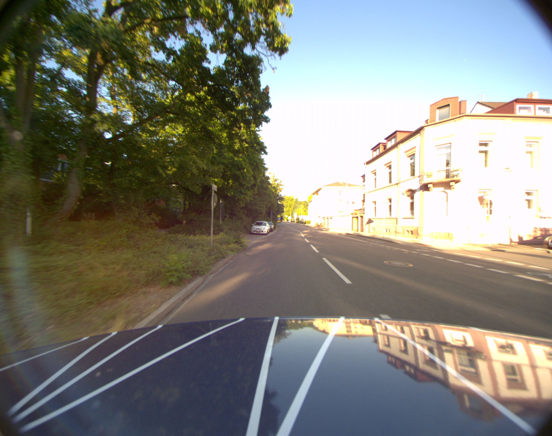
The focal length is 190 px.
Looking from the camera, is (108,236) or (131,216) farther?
(131,216)

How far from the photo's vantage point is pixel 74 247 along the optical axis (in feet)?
17.7

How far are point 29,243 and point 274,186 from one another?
1874 inches

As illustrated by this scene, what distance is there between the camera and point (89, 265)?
444cm

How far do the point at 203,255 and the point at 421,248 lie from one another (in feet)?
44.0

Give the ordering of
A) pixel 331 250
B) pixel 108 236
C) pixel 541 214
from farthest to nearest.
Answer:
pixel 541 214, pixel 331 250, pixel 108 236

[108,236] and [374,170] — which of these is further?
[374,170]

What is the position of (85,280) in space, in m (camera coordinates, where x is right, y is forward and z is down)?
(-3.56, 3.61, 1.12)

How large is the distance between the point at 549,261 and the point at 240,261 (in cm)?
1410

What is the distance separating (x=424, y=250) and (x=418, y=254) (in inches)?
102

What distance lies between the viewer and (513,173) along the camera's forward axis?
570 inches

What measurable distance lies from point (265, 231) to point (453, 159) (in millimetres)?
16744

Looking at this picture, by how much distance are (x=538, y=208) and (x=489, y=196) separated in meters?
3.66

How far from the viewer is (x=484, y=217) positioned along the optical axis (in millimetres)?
14638

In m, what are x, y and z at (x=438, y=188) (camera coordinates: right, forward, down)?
(12.80, 15.33, -2.49)

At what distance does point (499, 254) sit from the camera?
35.8 feet

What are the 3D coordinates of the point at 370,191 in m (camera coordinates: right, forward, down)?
(12.13, 25.11, -3.67)

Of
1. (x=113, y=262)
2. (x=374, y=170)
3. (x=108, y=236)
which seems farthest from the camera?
(x=374, y=170)

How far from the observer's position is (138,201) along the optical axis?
7.93 m

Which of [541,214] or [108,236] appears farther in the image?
[541,214]

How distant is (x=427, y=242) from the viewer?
15.4 m

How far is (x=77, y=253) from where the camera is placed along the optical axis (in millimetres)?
5214

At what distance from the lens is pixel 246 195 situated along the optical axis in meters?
14.9
